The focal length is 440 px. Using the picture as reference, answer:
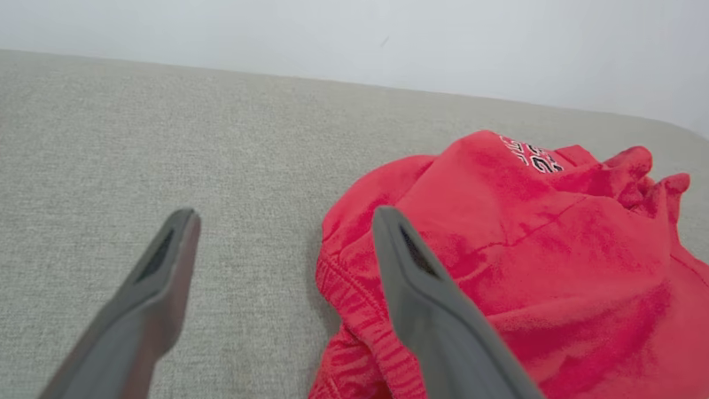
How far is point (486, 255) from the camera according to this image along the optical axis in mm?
205

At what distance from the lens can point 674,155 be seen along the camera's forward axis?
51.0 centimetres

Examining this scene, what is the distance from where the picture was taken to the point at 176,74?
36.1 cm

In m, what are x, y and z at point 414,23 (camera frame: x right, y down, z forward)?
(0.085, -0.250, 0.623)

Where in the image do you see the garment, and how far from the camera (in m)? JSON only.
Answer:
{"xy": [541, 274], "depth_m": 0.236}

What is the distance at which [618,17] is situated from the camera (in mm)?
729

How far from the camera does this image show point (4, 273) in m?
0.174

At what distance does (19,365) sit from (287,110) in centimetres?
25.0

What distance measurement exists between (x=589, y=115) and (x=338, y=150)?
37.4 centimetres

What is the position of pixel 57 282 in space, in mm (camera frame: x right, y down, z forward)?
(-133, 39, 179)

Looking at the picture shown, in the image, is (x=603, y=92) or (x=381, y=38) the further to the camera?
(x=603, y=92)

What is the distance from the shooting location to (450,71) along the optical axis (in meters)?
0.698

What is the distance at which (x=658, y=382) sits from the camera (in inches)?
9.00

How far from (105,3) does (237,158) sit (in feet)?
1.193

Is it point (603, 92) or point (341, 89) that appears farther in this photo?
point (603, 92)

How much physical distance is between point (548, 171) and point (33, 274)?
302mm

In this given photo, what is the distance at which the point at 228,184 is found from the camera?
25.4 cm
